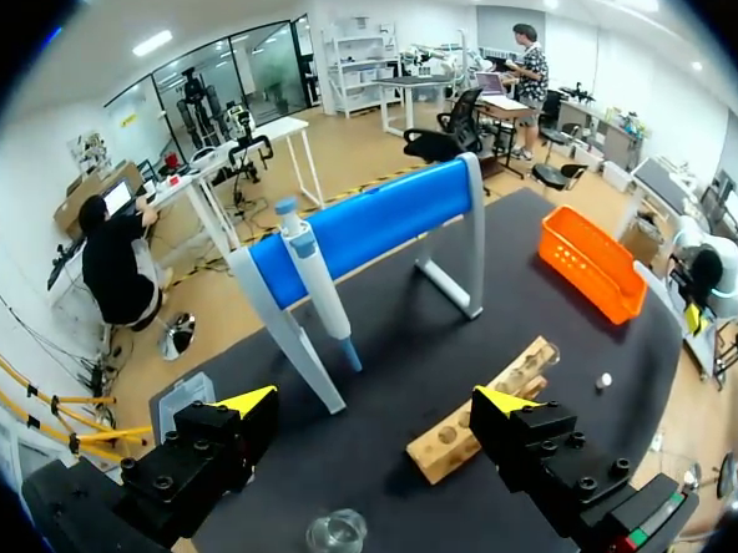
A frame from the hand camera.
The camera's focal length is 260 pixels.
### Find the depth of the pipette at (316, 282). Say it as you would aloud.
twenty-two centimetres

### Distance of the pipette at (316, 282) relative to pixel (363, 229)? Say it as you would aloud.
seven centimetres

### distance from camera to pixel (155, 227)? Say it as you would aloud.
two hundred fifty-one centimetres

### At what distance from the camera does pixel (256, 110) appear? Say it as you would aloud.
four hundred twenty-seven centimetres

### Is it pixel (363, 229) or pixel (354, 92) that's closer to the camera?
pixel (363, 229)

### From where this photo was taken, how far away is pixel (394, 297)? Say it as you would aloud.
fifty centimetres

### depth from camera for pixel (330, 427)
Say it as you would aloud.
thirty-five centimetres

